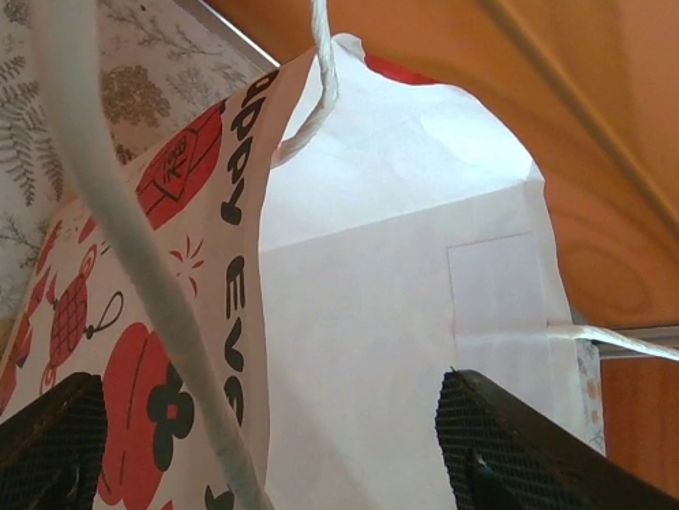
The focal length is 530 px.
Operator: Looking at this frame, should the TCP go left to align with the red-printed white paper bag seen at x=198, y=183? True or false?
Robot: True
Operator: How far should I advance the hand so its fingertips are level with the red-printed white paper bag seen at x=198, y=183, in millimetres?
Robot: 89
